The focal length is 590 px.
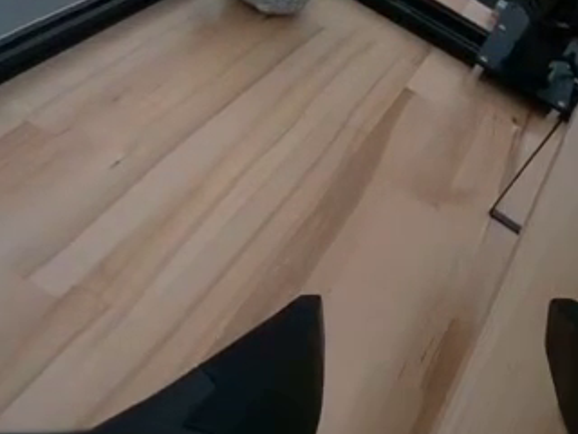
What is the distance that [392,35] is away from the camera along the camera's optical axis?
71.0cm

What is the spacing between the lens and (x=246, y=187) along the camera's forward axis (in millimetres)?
483

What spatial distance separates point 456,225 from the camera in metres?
0.52

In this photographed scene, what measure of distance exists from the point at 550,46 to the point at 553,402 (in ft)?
1.76

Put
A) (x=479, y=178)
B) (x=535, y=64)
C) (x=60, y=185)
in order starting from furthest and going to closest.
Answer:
(x=535, y=64) → (x=479, y=178) → (x=60, y=185)

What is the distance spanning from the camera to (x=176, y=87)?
0.54 m

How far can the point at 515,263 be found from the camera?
0.946ft

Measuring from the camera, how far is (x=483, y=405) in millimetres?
229

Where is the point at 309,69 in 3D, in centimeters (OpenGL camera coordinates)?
(2.3, 15.3, -61.6)

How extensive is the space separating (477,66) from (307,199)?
361 millimetres

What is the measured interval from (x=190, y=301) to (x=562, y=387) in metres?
0.33

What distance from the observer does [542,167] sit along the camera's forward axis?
60.9 cm

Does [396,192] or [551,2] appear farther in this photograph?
[551,2]

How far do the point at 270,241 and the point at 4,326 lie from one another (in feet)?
0.58

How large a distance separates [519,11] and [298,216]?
50.4cm

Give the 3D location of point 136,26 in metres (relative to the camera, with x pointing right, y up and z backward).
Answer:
(-0.139, 0.178, -0.584)

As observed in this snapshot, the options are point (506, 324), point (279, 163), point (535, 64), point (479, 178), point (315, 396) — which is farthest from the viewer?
point (535, 64)

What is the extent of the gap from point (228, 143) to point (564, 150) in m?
0.27

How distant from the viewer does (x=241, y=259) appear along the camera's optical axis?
1.424 ft

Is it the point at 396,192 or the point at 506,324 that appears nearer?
the point at 506,324

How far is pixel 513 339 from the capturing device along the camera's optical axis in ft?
0.84

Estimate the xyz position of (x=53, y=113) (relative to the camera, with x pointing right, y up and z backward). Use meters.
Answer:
(-0.176, 0.079, -0.484)

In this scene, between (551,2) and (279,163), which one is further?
(551,2)
